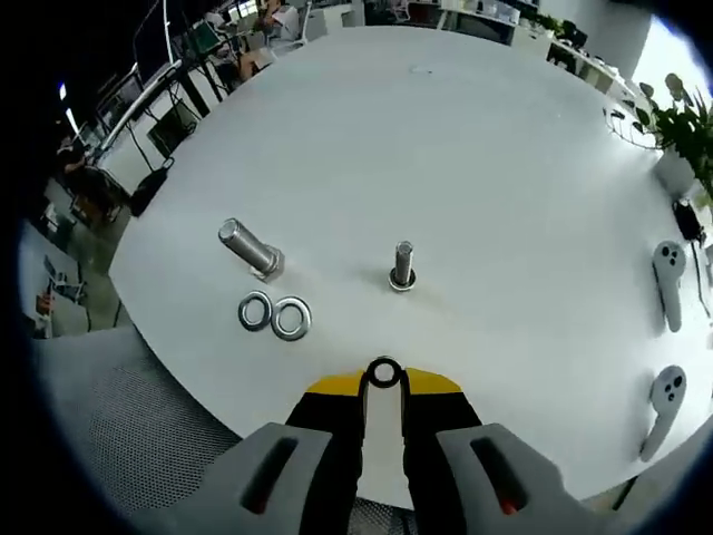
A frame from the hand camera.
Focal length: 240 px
Kindly provide the distance between the spot at pixel (470, 336) and the spot at pixel (236, 242). Measure in cm. Just the number.
Answer: 18.2
I want to know how far the spot at pixel (470, 336) is from the camera. Measure in cm. Just the number.
Answer: 16.3
what's the real distance the spot at pixel (359, 76) to the spot at pixel (428, 266)
Measure in cm. Just the number.
Answer: 38.9
Is the spot at pixel (341, 235) nearer the camera than the spot at pixel (457, 140), or is it the reverse?
Answer: spot at pixel (341, 235)
the spot at pixel (428, 266) or the spot at pixel (236, 242) nearer to camera
Answer: spot at pixel (236, 242)
Tell me how far into the scene the spot at pixel (359, 76) sits, measured from the camera. Measure in cm. Just the number.
Answer: 33.0
How far into the scene is the spot at pixel (412, 66), counting from the camera, in cm? Just the number.
Answer: 34.2
